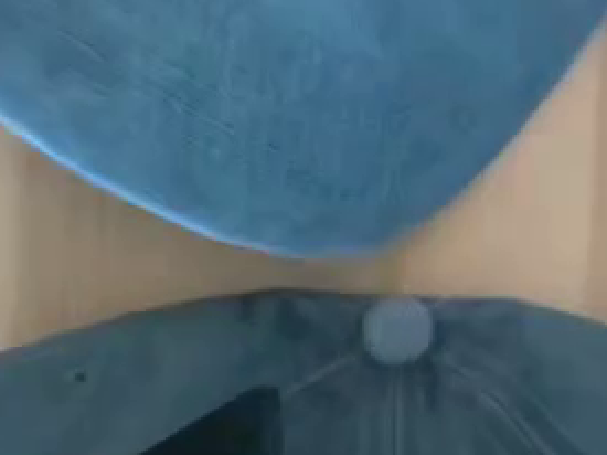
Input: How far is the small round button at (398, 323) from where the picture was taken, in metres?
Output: I'd estimate 0.168 m.
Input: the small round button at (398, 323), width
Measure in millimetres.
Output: That'd be about 16 mm.
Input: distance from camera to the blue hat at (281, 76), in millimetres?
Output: Looks like 160 mm.
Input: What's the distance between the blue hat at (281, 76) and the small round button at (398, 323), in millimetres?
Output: About 61 mm.
